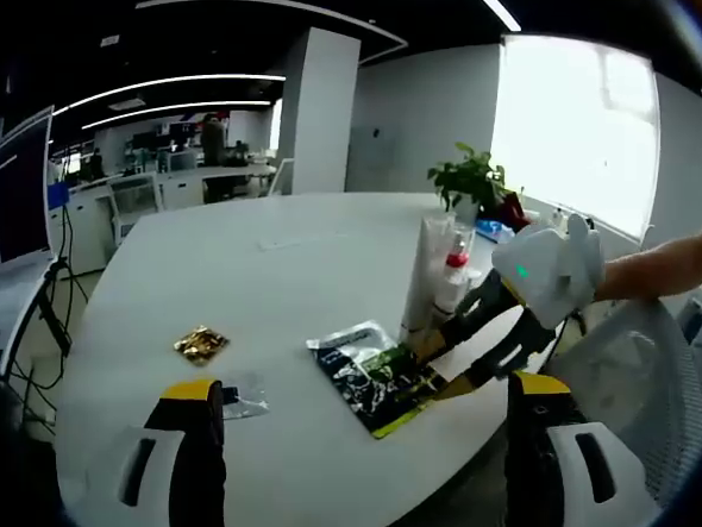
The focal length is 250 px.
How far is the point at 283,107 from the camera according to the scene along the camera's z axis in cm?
269.4

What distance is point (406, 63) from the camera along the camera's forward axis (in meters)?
2.54

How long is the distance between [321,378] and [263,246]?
0.41 meters

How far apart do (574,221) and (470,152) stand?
1.10 m

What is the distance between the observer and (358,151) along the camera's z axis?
11.677 ft

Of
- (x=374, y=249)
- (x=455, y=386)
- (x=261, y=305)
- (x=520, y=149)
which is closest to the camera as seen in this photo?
(x=455, y=386)

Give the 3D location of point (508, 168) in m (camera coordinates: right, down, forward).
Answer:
(1.553, -0.951, 2.017)

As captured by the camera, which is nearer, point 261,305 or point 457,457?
point 457,457

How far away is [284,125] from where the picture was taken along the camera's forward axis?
274.4cm

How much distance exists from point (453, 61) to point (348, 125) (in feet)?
5.19

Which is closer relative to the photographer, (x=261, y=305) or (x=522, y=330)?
(x=522, y=330)

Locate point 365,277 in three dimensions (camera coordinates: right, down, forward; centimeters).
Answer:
(3.0, 2.9, 50.5)

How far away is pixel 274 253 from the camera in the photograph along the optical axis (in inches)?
22.52

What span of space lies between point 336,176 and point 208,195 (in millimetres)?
1863

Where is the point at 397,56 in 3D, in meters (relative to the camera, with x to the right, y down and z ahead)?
(0.609, -2.896, 2.596)

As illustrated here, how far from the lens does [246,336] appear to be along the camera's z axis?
0.32 meters

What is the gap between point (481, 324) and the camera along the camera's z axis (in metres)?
0.21

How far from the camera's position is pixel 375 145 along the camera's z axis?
129.90 inches

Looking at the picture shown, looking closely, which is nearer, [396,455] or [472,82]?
[396,455]

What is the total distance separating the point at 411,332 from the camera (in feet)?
1.04

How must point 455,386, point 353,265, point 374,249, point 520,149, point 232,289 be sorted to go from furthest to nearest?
1. point 520,149
2. point 374,249
3. point 353,265
4. point 232,289
5. point 455,386

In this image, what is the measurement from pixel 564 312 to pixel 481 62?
3.08 m

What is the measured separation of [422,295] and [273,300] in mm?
247
